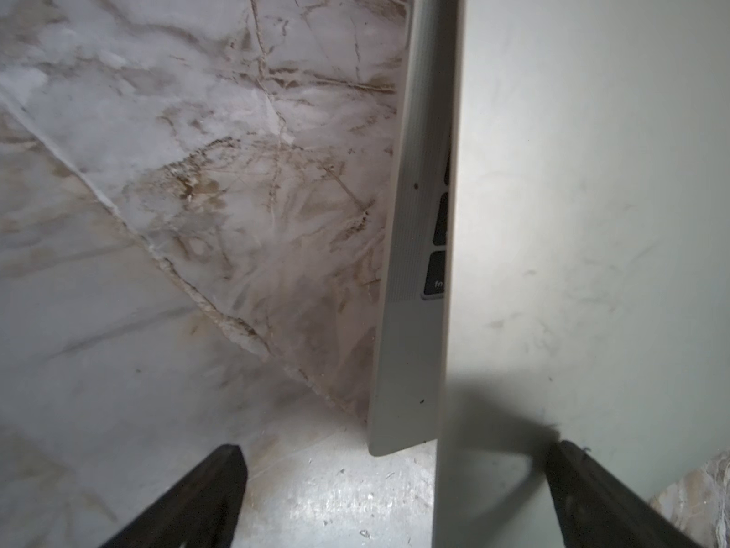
the laptop seen at 418,149 vertical offset from gripper line, gripper frame (mm):
up: 82
the laptop seen at 418,149 L-R distance from jaws (mm):
right: 5
fingers to the laptop seen at 418,149 forward along the gripper's pointing direction (mm):
24
